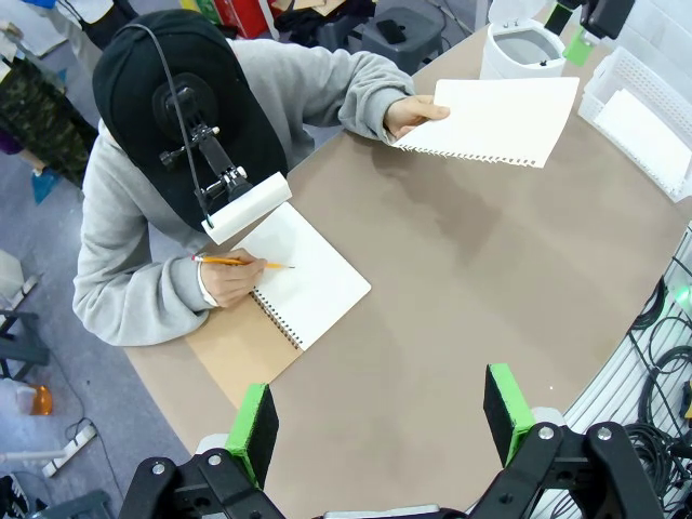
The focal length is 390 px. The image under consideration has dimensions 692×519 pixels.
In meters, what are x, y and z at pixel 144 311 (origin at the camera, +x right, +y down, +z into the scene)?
(-0.320, 0.075, 0.566)

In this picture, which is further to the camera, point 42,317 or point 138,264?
point 42,317

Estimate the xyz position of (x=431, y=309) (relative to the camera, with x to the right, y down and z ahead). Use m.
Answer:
(0.129, 0.067, 0.567)

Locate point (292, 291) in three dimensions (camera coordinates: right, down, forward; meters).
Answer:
(-0.081, 0.041, 0.601)

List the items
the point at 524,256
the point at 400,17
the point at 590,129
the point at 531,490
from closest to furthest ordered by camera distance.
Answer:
the point at 531,490
the point at 524,256
the point at 590,129
the point at 400,17

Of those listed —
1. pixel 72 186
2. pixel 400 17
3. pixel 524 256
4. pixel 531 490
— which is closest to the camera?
pixel 531 490

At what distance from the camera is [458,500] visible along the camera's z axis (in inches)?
18.88

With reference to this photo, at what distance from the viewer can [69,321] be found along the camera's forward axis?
5.253 feet

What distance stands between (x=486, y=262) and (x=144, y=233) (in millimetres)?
579

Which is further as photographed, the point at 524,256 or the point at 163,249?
the point at 163,249

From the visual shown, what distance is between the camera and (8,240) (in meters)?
1.824

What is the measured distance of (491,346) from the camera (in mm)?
539

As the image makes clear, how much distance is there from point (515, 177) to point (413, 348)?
33.2cm

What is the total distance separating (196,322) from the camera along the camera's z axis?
0.572 meters

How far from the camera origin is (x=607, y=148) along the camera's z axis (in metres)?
0.599

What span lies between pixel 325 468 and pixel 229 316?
0.280 meters

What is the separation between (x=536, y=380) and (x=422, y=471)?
0.215m

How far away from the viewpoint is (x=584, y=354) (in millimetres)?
512

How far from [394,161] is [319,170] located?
129 millimetres

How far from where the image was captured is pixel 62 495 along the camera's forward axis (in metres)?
1.332

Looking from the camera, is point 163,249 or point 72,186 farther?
point 72,186

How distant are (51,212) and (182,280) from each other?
1.959 metres

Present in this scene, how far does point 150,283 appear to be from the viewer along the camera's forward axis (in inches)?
22.22
